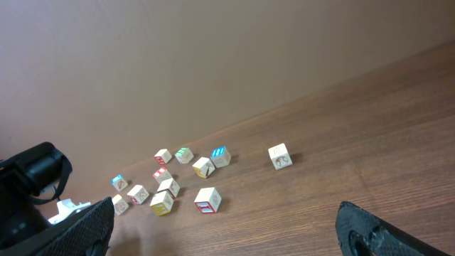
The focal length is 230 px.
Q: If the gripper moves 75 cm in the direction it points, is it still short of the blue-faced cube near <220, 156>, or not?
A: no
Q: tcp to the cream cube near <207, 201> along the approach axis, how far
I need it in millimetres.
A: about 211 mm
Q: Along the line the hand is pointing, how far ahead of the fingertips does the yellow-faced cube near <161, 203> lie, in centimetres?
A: about 25.5 cm
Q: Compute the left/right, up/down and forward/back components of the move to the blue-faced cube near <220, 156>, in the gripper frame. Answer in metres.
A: 0.012 m to the left; 0.180 m down; 0.334 m forward
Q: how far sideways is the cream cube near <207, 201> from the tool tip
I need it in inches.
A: 1.1 in to the left
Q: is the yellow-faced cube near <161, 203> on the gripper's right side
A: no
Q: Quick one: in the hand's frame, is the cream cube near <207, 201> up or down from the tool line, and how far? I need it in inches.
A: 7.4 in down
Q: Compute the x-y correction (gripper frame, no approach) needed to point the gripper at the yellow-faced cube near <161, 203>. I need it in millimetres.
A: 119 mm to the left; 231 mm down
